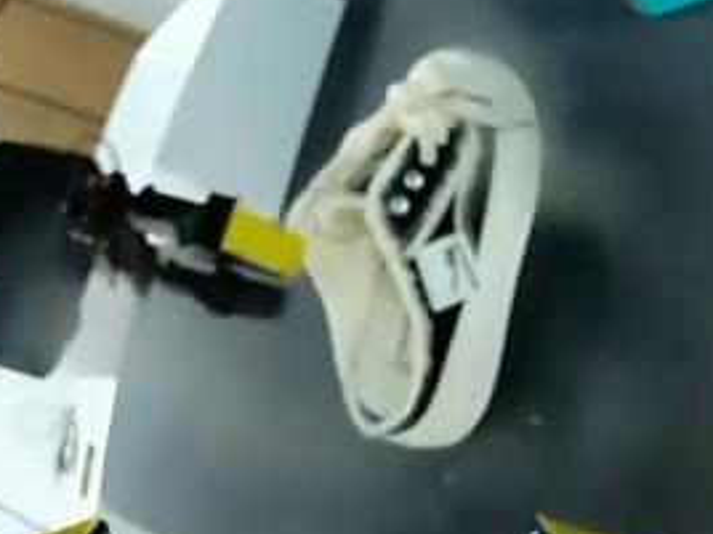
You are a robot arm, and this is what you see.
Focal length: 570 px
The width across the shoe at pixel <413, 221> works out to 136 mm.
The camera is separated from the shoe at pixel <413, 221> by 280 mm.
